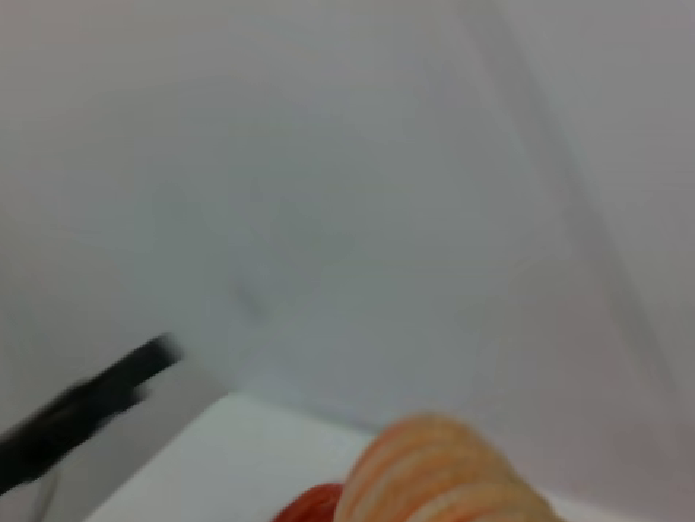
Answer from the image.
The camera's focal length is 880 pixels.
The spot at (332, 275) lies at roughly 63.1 cm from the camera.
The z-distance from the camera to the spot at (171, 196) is 71.8 cm.
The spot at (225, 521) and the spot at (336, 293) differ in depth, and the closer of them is the spot at (336, 293).
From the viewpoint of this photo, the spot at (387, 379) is 67.1 cm away.
